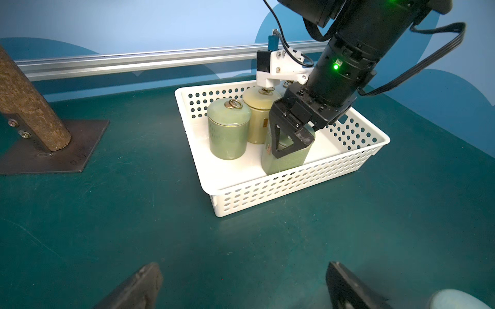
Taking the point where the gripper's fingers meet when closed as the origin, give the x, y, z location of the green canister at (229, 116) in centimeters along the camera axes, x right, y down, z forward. (-2.5, -13.0, 19.5)
